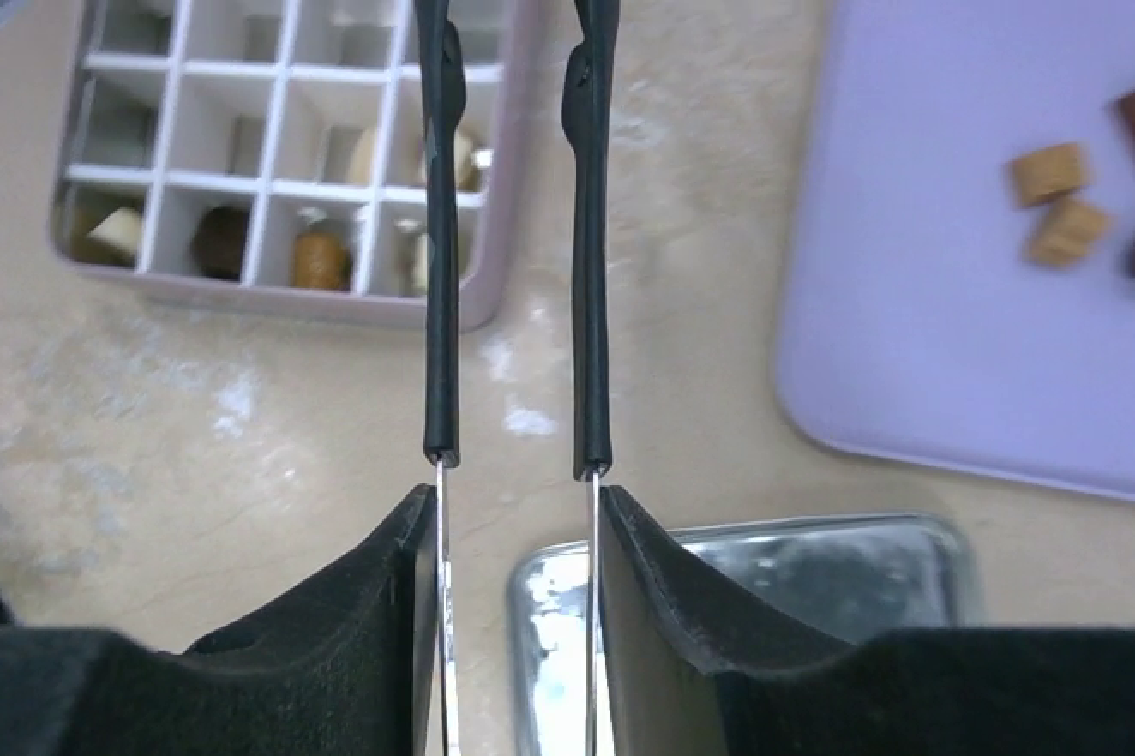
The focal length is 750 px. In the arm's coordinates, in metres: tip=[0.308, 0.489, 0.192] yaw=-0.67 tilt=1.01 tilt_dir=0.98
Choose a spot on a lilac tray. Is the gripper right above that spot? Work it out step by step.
Lilac tray: at (981, 364)
Spot straight below the gripper: (572, 503)
Gap right in the image: about 0.168 m
Gap up in the image: about 0.057 m
Image right, in the arm's axes = (cos(yaw), sin(yaw)) = (cos(-0.67), sin(-0.67)) = (0.784, -0.621)
Image up, in the arm's axes = (-sin(yaw), cos(yaw)) = (0.621, 0.784)
Move = gap right * image right + gap up * image up = 0.168 * (0.784, -0.621) + 0.057 * (0.621, 0.784) = (0.167, -0.060) m
Target = tip + move = (0.308, 0.489) + (0.167, -0.060) = (0.475, 0.429) m
Distance to move = sqrt(0.167^2 + (-0.060)^2) = 0.177 m
Lined up (within 0.02 m)? 0.177 >= 0.02, so no
